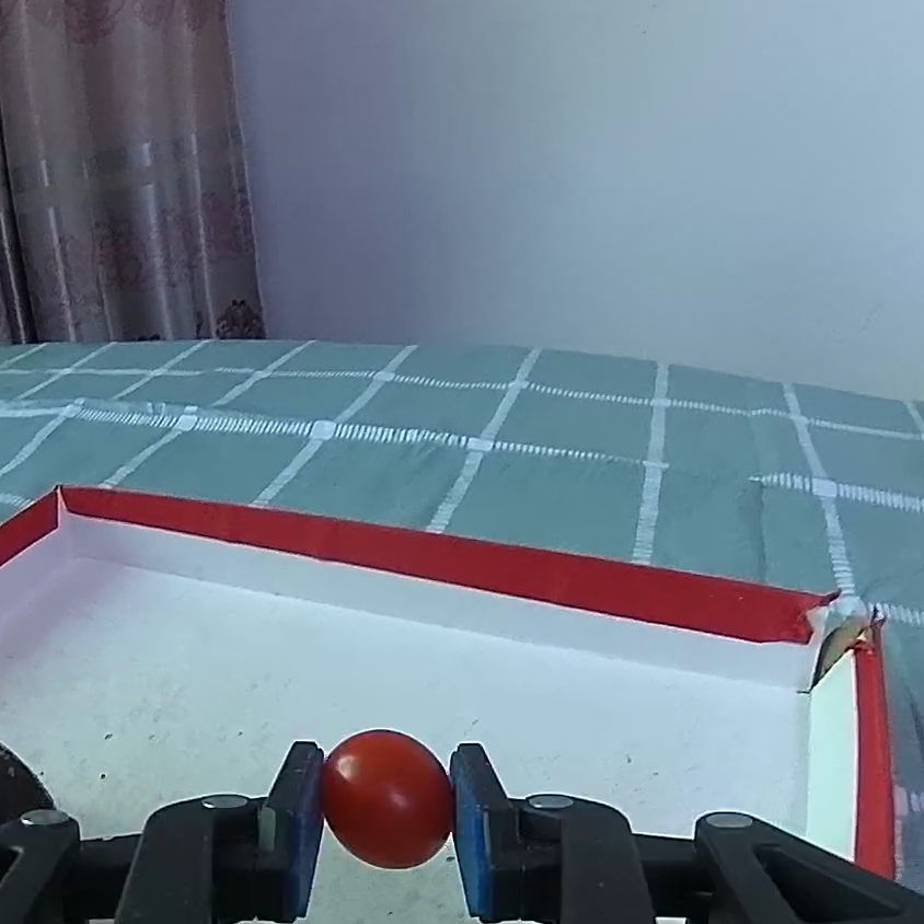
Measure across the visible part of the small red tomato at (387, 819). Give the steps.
True size ≈ 2.2 cm
Edges: (387, 730), (387, 869)
Size in the image = 869 - 730 = 139 px
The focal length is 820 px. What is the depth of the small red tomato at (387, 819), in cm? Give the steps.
Distance = focal length · true size / size in the image = 820 · 2.2 / 139 = 13.0 cm
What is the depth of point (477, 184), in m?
1.04
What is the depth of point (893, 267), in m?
0.78
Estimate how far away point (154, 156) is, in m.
1.13
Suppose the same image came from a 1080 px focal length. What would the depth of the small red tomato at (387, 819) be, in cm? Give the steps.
Distance = focal length · true size / size in the image = 1080 · 2.2 / 139 = 17.1 cm
